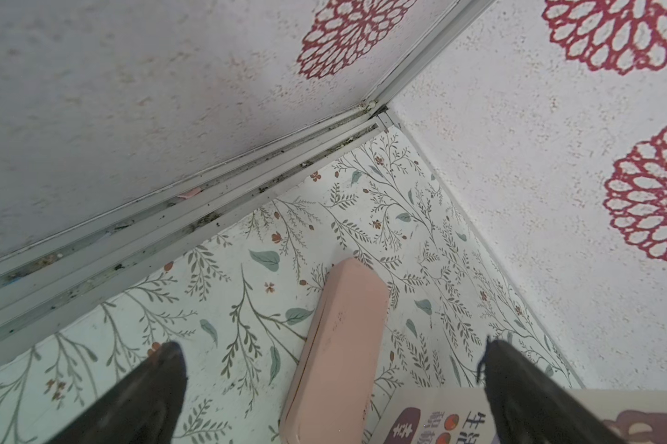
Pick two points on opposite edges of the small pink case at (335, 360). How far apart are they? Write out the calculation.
Actual size ≈ 7.3 cm
Edge pixels: (301, 353), (376, 369)
Size in pixels = √((376 - 301)² + (369 - 353)²) = 77 px
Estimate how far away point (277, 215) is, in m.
0.346
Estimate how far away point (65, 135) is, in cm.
18.7
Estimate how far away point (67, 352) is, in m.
0.209
